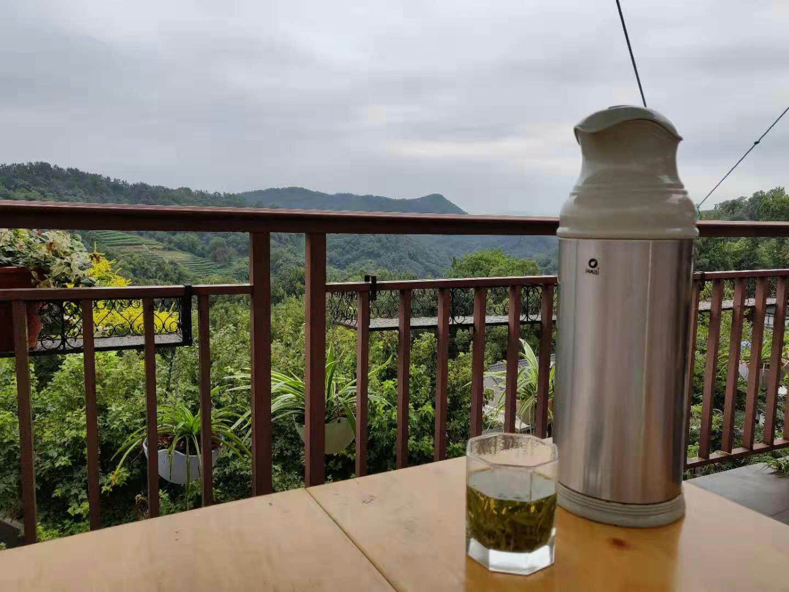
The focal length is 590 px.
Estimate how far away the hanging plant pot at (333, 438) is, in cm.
235.9
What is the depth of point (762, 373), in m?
4.254
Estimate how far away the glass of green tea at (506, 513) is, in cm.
56.1
